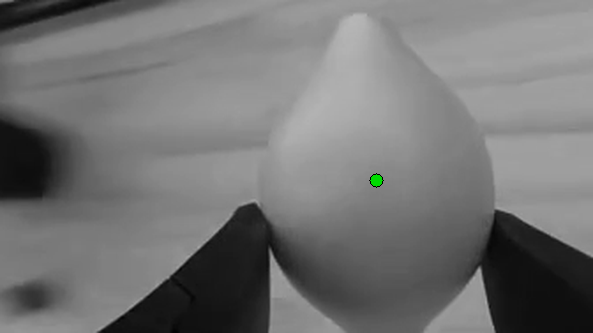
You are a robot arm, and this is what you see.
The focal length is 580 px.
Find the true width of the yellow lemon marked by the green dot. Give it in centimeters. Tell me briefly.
Looks like 4.4 centimeters.
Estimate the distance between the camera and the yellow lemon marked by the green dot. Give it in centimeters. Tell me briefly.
9.2 centimeters from the camera.
